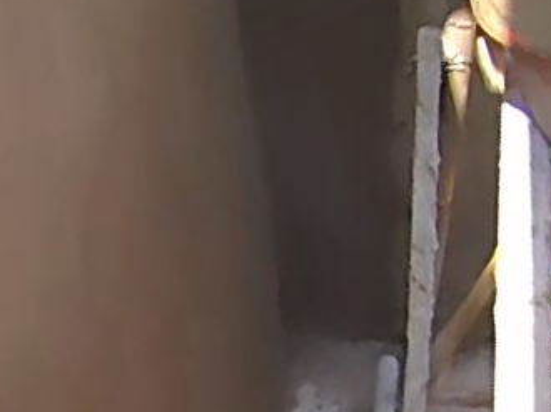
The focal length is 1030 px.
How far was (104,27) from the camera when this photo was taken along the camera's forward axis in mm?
1464

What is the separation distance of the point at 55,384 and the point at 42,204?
0.21 meters

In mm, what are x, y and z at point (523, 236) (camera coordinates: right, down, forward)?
(258, 31, 1055)

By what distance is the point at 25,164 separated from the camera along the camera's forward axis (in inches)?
44.25

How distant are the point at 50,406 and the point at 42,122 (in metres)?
0.33

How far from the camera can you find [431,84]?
155.0 cm

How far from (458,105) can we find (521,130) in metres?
0.52

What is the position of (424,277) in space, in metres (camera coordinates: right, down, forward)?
(0.216, 0.104, 1.473)

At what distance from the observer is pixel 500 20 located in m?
1.01

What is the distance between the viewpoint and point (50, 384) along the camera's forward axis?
1205 mm

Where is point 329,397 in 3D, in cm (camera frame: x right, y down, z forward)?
(14.5, 51.0, 272.0)

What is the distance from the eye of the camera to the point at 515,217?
109.0 centimetres

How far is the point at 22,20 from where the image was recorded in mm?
1093

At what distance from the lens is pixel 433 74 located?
1533 millimetres

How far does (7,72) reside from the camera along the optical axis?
1.07 metres
